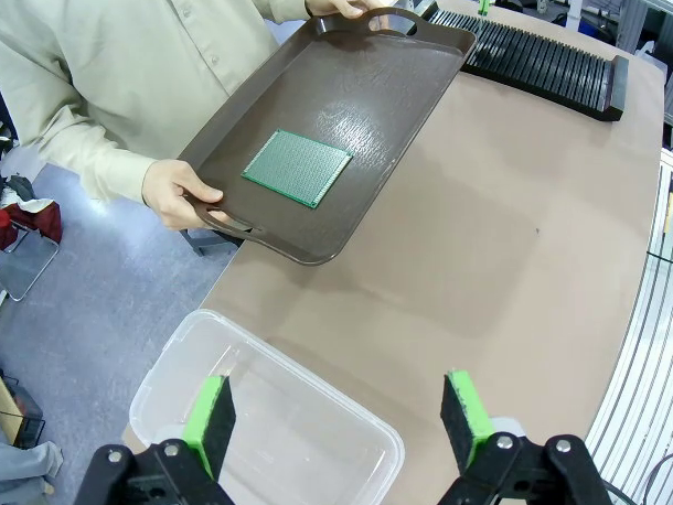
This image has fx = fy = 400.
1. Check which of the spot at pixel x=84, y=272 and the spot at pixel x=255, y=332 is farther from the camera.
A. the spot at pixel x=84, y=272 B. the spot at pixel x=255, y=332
A
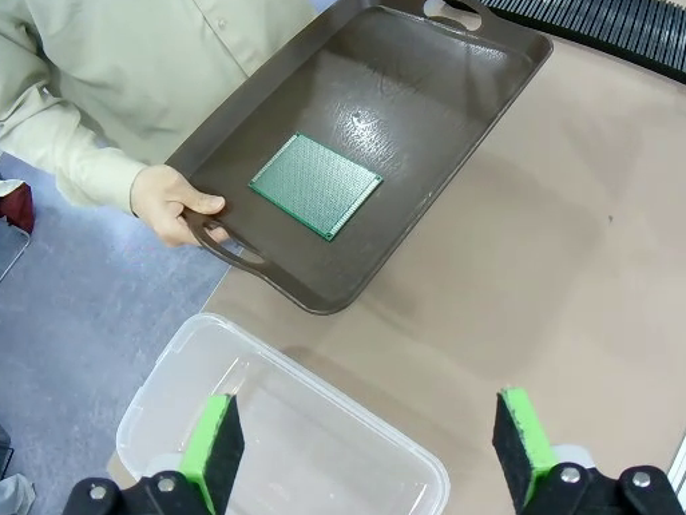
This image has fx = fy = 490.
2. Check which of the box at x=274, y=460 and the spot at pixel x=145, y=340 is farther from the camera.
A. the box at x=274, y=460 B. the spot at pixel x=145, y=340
B
